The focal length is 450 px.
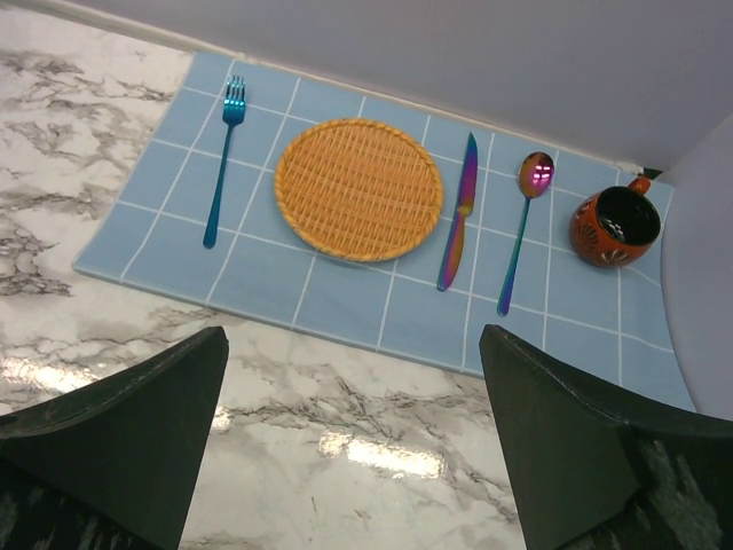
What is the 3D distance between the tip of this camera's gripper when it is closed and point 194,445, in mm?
56

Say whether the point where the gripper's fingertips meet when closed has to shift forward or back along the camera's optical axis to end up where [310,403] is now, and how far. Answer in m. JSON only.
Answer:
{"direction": "forward", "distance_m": 0.252}

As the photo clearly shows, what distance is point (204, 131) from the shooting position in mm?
502

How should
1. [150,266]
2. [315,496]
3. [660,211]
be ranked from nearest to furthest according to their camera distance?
[315,496]
[150,266]
[660,211]

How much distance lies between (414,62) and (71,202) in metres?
0.40

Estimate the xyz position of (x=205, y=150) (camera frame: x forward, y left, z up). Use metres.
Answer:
(0.492, 0.180, 0.139)

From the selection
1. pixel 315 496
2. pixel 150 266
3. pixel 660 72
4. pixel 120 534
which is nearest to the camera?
pixel 120 534

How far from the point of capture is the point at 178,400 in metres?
0.11

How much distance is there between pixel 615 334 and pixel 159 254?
0.47 meters

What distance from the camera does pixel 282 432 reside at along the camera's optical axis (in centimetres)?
38.8

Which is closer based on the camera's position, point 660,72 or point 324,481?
point 324,481

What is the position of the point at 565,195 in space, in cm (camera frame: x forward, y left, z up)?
(53.4, -23.4, 9.8)

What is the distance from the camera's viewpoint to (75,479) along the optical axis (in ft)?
0.24

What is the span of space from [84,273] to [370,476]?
12.60 inches

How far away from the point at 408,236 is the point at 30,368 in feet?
1.18

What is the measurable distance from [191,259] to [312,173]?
0.15 metres

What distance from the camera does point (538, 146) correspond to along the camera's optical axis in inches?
22.08

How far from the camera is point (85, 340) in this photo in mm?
396

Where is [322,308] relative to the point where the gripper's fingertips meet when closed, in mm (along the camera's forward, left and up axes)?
(285, 39, -11)

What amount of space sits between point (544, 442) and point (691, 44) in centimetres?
51.2

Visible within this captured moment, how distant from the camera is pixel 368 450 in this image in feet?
1.28

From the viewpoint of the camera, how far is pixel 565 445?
0.280 feet

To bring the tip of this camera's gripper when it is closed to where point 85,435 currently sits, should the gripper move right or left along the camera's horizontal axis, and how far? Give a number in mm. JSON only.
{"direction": "left", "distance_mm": 43}

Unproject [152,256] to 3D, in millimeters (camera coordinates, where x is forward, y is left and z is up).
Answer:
(433, 210, 21)

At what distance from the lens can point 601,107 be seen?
1.705 ft

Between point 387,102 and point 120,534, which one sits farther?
point 387,102
